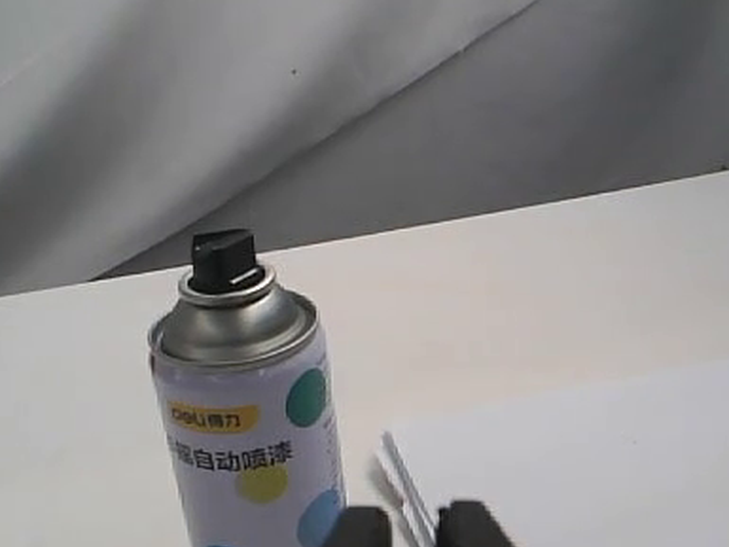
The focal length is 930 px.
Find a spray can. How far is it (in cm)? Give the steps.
Location: (239, 362)
Opposite edges: (171, 451), (334, 415)
Size in pixels = sqrt((334 - 171)^2 + (451 - 415)^2) = 167 px
Physical size: about 5.7 cm
Distance = focal length * physical size / size in pixels = 930 * 5.7 / 167 = 31.7 cm
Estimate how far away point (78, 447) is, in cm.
49.7
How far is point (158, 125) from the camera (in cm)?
88.2
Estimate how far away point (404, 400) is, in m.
0.51
